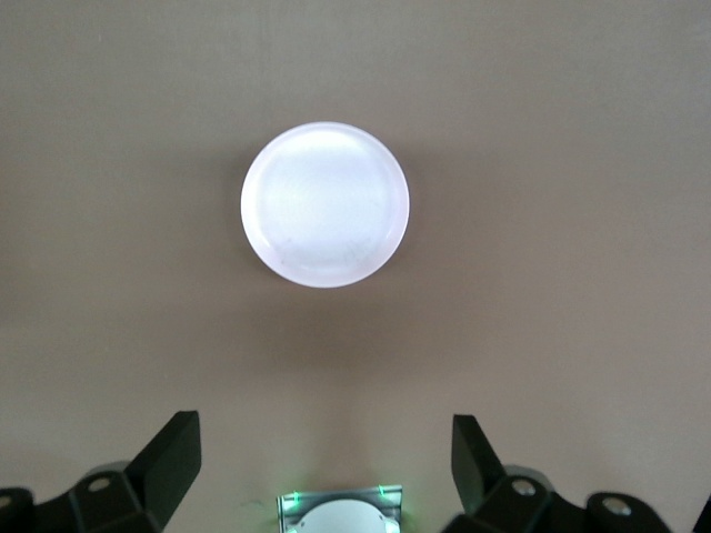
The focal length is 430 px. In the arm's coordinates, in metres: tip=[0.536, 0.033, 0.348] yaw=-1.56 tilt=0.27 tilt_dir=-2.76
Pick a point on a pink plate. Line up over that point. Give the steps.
Pink plate: at (326, 203)
Spot straight below the gripper: (314, 210)
Offset right in the picture ≈ 0.014 m
Offset up in the picture ≈ 0.008 m
Picture right, in the arm's axes = (cos(yaw), sin(yaw)) = (cos(-1.56), sin(-1.56)) = (0.011, -1.000)
Picture up, in the arm's axes = (-sin(yaw), cos(yaw)) = (1.000, 0.011)
Move = offset right × picture right + offset up × picture up = 0.014 × (0.011, -1.000) + 0.008 × (1.000, 0.011) = (0.008, -0.014) m
Goal = tip + move = (0.536, 0.033) + (0.008, -0.014) = (0.544, 0.019) m
Distance to move = √(0.008² + (-0.014)²) = 0.016 m
Lined up to begin with (within 0.02 m)? 0.016 < 0.02, so yes
